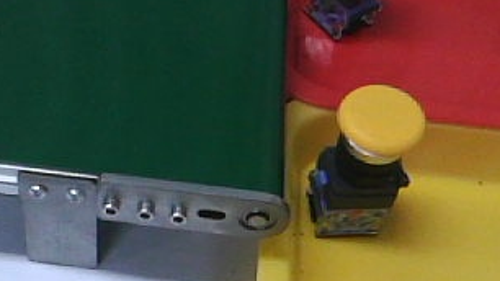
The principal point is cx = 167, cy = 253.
What is the position of the yellow button expressed in the camera frame? Axes: x right, y down, z forward. Answer in mm.
(92, -58, 348)
